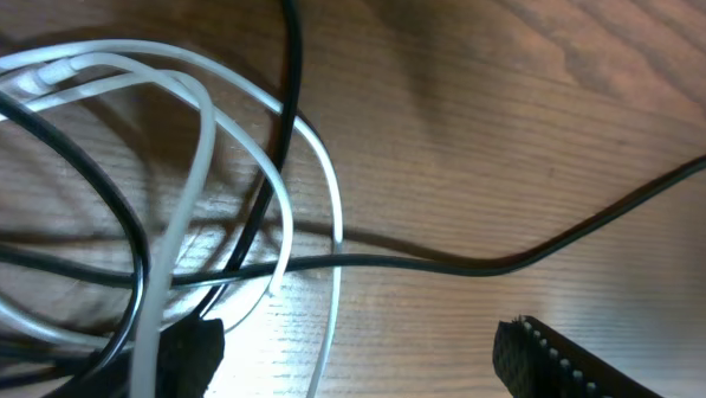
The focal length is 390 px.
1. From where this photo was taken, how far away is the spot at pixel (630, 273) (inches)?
The camera is 8.0 inches from the spot at pixel (630, 273).
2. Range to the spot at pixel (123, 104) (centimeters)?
I'd estimate 10.8 centimeters.
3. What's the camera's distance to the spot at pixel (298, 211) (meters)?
0.135 meters.
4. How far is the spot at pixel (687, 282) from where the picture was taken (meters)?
The camera is 0.224 meters from the spot at pixel (687, 282).
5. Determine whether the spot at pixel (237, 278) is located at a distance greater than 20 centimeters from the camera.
nope
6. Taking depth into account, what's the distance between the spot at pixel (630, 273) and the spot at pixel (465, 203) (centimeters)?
Approximately 12.3 centimeters.
